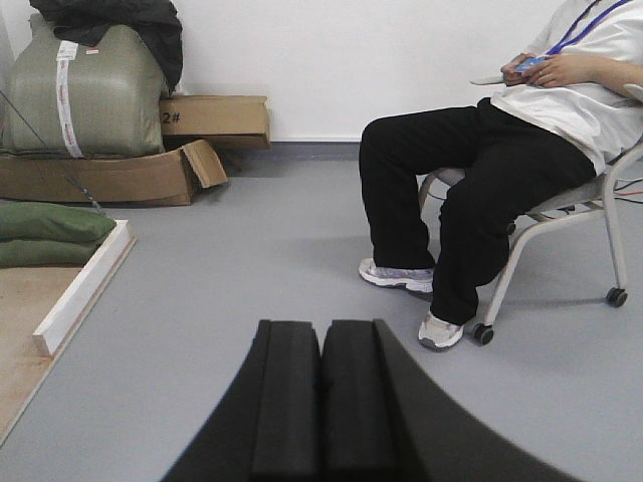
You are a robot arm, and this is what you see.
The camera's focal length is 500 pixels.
Of pixel 258,209 and pixel 382,299, which is a longer way from the camera?
pixel 258,209

Of pixel 522,197 and pixel 134,82, is the latter farther from the camera? Reply YES or NO.
YES

Depth of pixel 250,166 from the viewer? Measure in m.
about 2.60 meters

Say how far pixel 382,299 is from pixel 134,82. Measure in m.
about 1.33 meters

How far is it from pixel 250,166 over to pixel 522,197? Measure in m.
about 1.67 meters

Tell me the distance from the camera to pixel 155,447. Measure in m.
about 1.13 meters

Can you measure pixel 108,23 to pixel 155,447? Measure in m.
about 1.74 meters

What is the distance between the camera and pixel 108,23? Measure in m.
about 2.10 meters

